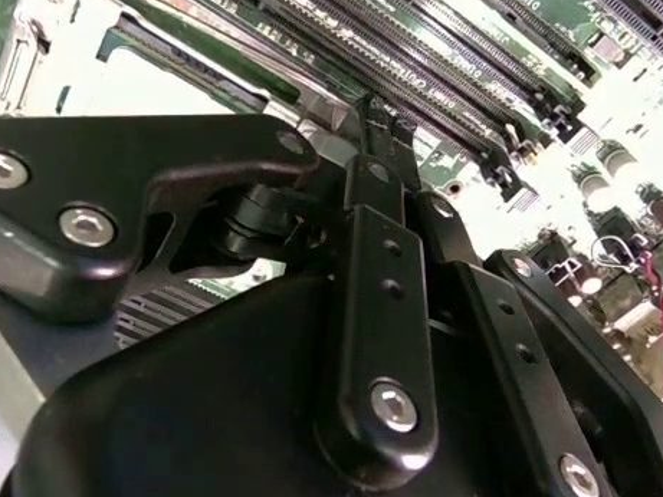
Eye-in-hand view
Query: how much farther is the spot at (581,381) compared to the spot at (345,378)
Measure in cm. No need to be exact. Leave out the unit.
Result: 4
